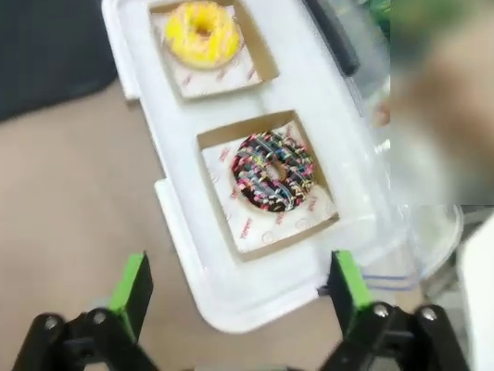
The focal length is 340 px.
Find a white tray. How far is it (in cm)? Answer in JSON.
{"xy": [239, 296], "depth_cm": 34.3}
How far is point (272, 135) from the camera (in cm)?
36.8
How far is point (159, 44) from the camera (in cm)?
39.6
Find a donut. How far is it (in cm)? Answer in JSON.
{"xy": [272, 167], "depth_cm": 36.5}
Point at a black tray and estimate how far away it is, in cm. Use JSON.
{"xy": [23, 41], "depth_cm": 37.0}
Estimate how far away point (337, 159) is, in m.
0.424
